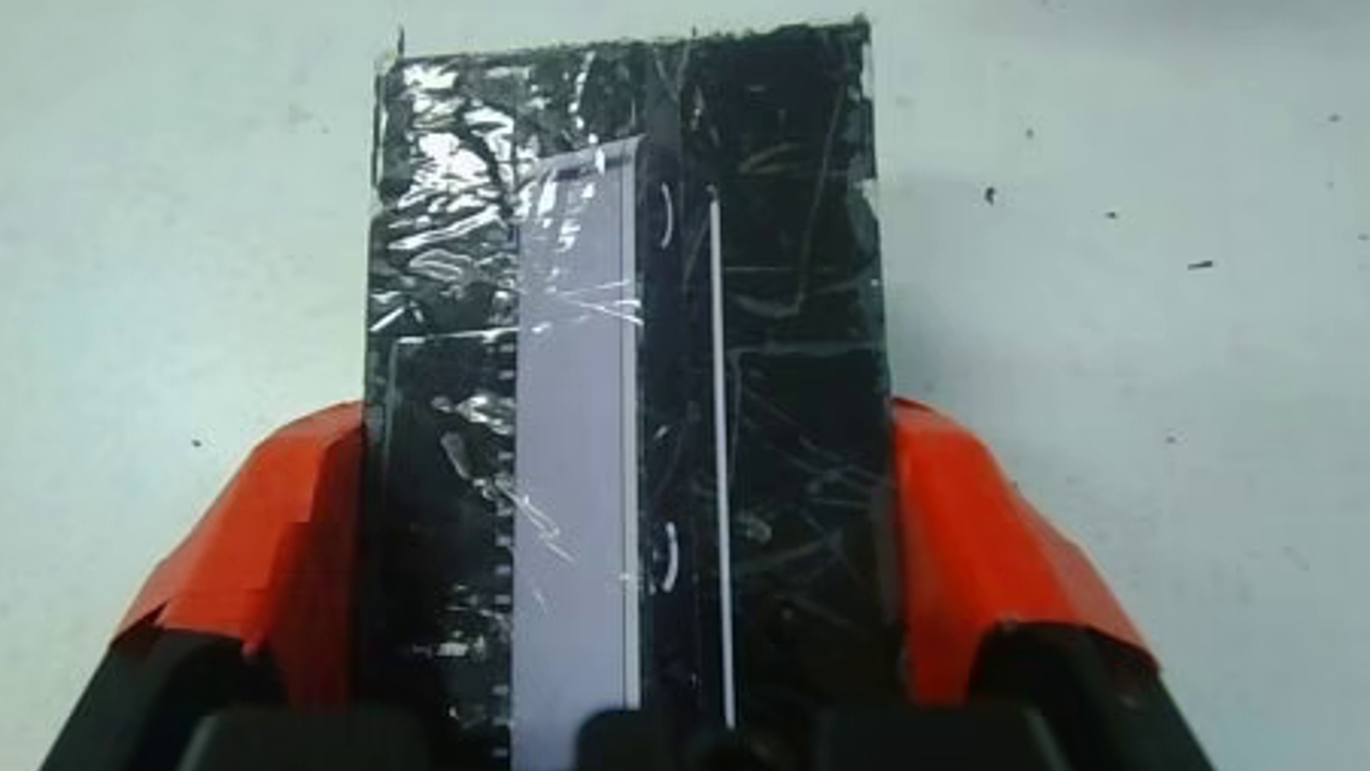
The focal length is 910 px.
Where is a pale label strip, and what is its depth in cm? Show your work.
Position in the image: (581, 444)
Opposite edges: (517, 457), (635, 459)
Span in the image = sqrt((635 - 517)**2 + (459 - 457)**2) = 118 px
Physical span ~ 1.3 cm
Depth = focal length * physical span / span in the image = 910 * 1.3 / 118 = 10.0 cm
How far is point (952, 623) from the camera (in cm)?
8.7
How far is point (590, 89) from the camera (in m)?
0.111
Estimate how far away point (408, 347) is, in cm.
10.8
